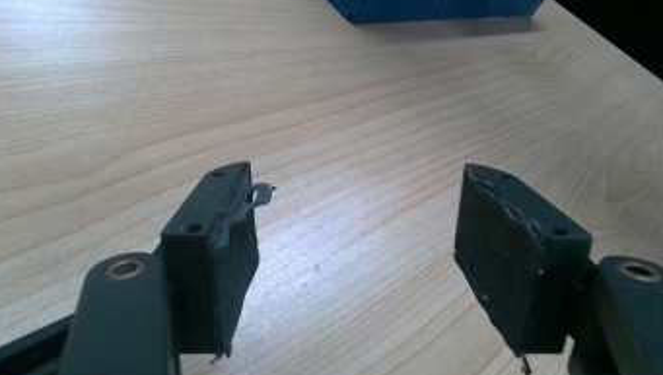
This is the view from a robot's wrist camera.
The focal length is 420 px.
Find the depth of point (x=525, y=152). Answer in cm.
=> 25.9 centimeters
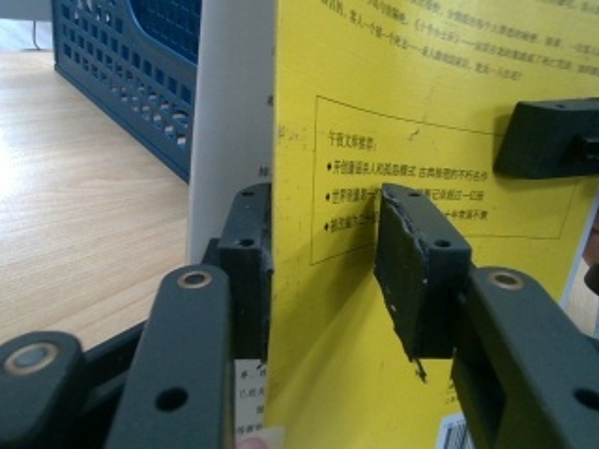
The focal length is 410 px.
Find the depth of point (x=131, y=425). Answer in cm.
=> 4.6 centimeters
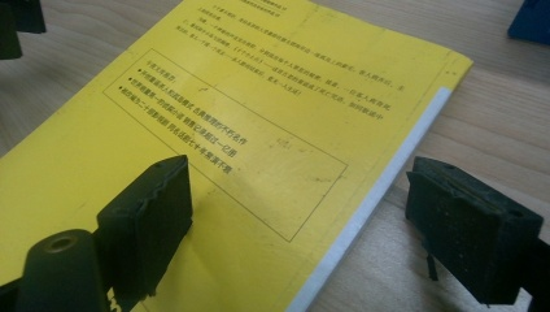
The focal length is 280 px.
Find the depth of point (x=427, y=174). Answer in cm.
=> 7.7 centimeters
